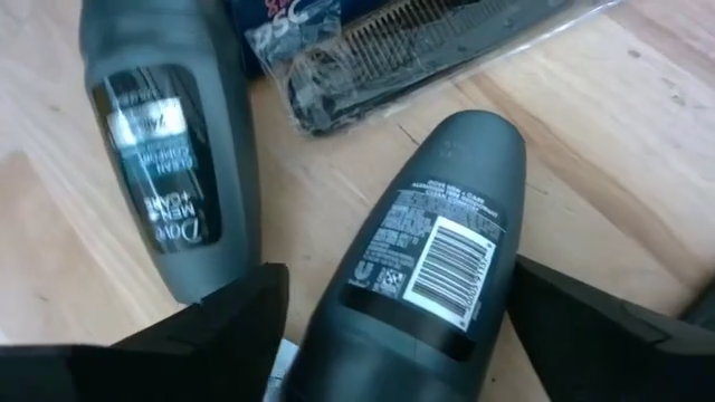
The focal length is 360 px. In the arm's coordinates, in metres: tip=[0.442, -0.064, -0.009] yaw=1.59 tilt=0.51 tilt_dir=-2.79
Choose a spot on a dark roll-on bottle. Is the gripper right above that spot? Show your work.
Dark roll-on bottle: pixel (406, 322)
Going straight down, the gripper lands at: (394, 267)
Error right in the image: about 0.007 m
Error up in the image: about -0.008 m
Image right, in the arm's axes = (cos(yaw), sin(yaw)) = (cos(1.59), sin(1.59)) = (-0.019, 1.000)
Image up, in the arm's axes = (-sin(yaw), cos(yaw)) = (-1.000, -0.019)
Move = error right * image right + error up * image up = 0.007 * (-0.019, 1.000) + (-0.008) * (-1.000, -0.019) = (0.008, 0.007) m
Goal = tip + move = (0.442, -0.064) + (0.008, 0.007) = (0.450, -0.057) m
Length of the move = sqrt(0.008^2 + 0.007^2) = 0.011 m
Lined up (within 0.02 m)? 0.011 < 0.02, so yes
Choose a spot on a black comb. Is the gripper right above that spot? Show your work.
Black comb: pixel (422, 35)
Going straight down, the gripper lands at: (394, 267)
Error right in the image: about 0.011 m
Error up in the image: about 0.068 m
Image right, in the arm's axes = (cos(yaw), sin(yaw)) = (cos(1.59), sin(1.59)) = (-0.019, 1.000)
Image up, in the arm's axes = (-sin(yaw), cos(yaw)) = (-1.000, -0.019)
Move = error right * image right + error up * image up = 0.011 * (-0.019, 1.000) + 0.068 * (-1.000, -0.019) = (-0.068, 0.010) m
Goal = tip + move = (0.442, -0.064) + (-0.068, 0.010) = (0.374, -0.054) m
Length of the move = sqrt((-0.068)^2 + 0.010^2) = 0.069 m
Lined up (within 0.02 m)? 0.069 >= 0.02, so no
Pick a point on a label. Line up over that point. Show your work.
Label: pixel (148, 101)
Going straight down, the gripper lands at: (394, 267)
Error right in the image: about -0.053 m
Error up in the image: about 0.041 m
Image right, in the arm's axes = (cos(yaw), sin(yaw)) = (cos(1.59), sin(1.59)) = (-0.019, 1.000)
Image up, in the arm's axes = (-sin(yaw), cos(yaw)) = (-1.000, -0.019)
Move = error right * image right + error up * image up = -0.053 * (-0.019, 1.000) + 0.041 * (-1.000, -0.019) = (-0.040, -0.054) m
Goal = tip + move = (0.442, -0.064) + (-0.040, -0.054) = (0.402, -0.118) m
Length of the move = sqrt((-0.040)^2 + (-0.054)^2) = 0.067 m
Lined up already (within 0.02 m)? 0.067 >= 0.02, so no
